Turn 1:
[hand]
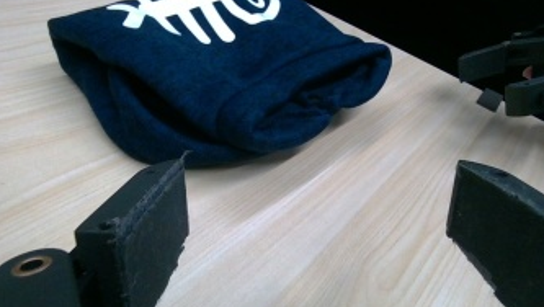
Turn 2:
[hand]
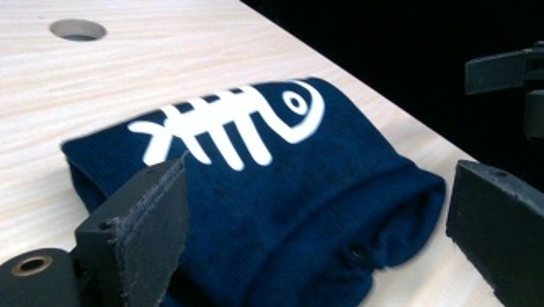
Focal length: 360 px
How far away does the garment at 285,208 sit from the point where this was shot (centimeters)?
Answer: About 20.7 cm
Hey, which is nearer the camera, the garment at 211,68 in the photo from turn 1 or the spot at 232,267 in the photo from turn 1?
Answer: The spot at 232,267 in the photo from turn 1
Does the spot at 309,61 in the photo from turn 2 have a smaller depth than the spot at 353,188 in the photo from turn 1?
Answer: No
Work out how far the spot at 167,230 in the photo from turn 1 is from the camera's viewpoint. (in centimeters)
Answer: About 8.5 cm
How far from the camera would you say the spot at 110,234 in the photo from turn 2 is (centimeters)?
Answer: About 6.3 cm
